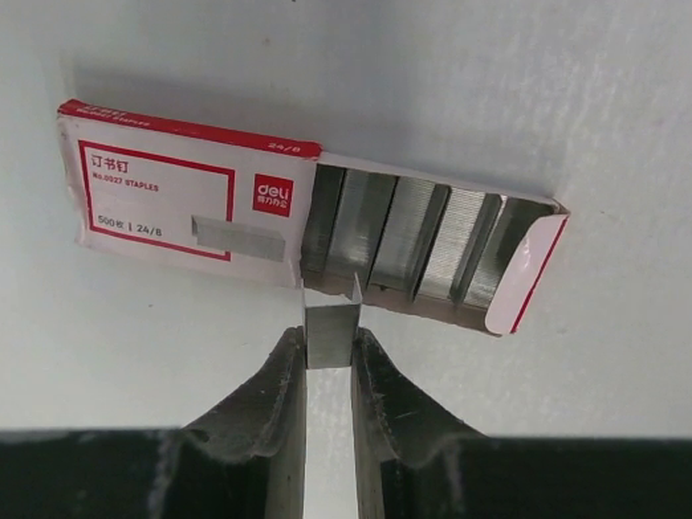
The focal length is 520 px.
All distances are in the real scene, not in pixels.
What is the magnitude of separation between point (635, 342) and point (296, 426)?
112mm

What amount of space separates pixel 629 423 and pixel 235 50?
0.530ft

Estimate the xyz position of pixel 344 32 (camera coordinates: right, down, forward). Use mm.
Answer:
(-1, -53, 122)

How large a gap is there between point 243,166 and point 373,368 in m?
0.059

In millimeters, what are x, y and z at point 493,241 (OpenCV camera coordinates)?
(38, -5, 135)

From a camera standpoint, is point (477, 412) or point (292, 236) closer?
point (292, 236)

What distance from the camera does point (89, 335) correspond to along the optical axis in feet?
0.580

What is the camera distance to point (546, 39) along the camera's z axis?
4.62 inches

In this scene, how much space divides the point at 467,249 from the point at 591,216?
0.033m

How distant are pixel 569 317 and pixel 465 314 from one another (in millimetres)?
31

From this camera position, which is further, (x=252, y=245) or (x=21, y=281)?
(x=21, y=281)

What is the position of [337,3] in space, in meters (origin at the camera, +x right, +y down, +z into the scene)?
(-0.002, -0.058, 0.119)

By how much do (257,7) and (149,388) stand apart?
134 millimetres

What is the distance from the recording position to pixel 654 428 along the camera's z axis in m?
0.165

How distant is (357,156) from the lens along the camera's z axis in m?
0.135

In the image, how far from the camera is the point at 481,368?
162 mm

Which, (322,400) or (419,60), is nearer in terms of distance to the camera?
(419,60)

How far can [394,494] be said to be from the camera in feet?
0.153

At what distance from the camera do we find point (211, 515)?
0.045 metres

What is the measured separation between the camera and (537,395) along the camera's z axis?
0.165m

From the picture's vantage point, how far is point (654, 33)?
114 mm
